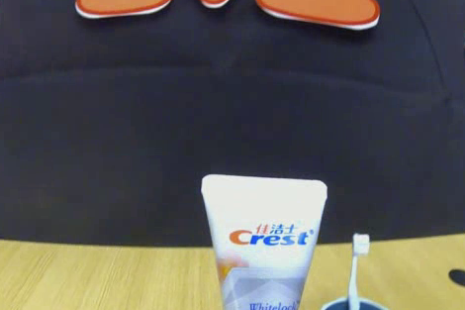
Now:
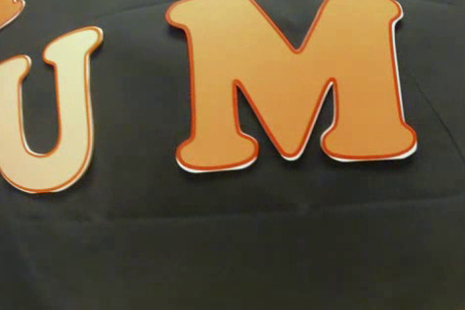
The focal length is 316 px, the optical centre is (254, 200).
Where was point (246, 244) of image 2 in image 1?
[145, 110]
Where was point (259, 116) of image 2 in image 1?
out of view
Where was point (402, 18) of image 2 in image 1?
out of view
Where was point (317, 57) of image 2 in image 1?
out of view
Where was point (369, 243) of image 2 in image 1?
[300, 128]
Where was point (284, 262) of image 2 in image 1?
[189, 139]
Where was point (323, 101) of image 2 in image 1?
out of view
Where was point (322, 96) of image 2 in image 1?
out of view
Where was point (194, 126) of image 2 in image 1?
out of view
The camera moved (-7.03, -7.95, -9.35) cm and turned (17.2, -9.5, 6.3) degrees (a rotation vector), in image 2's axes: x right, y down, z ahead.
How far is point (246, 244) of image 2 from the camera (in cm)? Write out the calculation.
Match in image 1: (145, 110)
Lens distortion: too large to triangulate
Estimated depth ≈ 51.5 cm
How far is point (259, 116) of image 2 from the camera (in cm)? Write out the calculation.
Match in image 1: out of view, so can't triangulate
Estimated depth ≈ 46.0 cm
